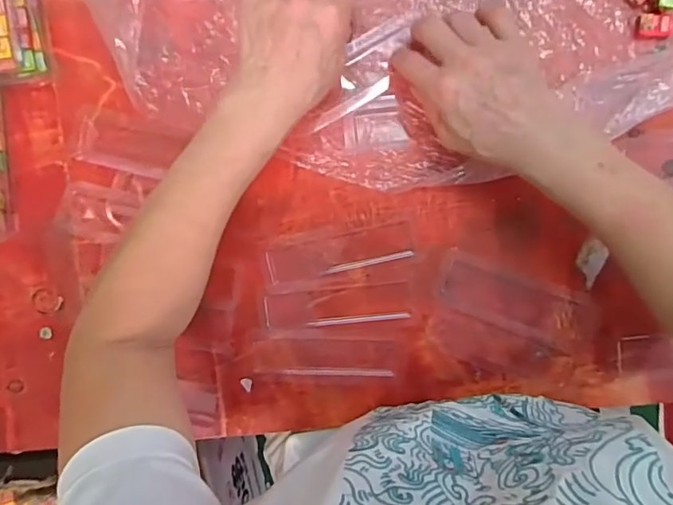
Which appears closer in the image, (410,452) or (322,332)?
(410,452)

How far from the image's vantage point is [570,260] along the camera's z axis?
0.45m

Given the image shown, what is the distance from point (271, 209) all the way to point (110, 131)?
0.15 metres

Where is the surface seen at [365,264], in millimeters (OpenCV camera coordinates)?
(25, 11, 453)

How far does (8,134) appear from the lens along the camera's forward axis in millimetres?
453

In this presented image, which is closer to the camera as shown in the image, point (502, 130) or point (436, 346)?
point (502, 130)

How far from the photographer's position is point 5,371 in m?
0.47

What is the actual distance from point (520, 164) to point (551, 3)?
0.16 meters

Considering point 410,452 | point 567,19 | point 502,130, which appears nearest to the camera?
point 410,452

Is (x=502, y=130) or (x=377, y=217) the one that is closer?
(x=502, y=130)

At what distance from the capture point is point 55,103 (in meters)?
0.45

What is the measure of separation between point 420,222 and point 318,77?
150 millimetres

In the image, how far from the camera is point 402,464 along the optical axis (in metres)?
0.31

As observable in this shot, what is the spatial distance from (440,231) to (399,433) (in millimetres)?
179

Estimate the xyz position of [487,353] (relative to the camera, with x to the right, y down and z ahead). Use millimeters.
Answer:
(131, 87, 454)

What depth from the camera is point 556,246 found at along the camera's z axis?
0.45m

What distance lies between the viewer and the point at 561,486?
0.28 meters

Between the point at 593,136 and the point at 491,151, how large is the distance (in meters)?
0.07

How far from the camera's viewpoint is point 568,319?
0.45m

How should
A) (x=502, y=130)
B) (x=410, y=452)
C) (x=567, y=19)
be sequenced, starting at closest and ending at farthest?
1. (x=410, y=452)
2. (x=502, y=130)
3. (x=567, y=19)

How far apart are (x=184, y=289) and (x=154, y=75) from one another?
0.20 meters

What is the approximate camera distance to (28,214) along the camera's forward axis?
459 mm

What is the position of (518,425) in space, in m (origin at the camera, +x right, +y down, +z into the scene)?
(0.136, 0.129, 0.391)
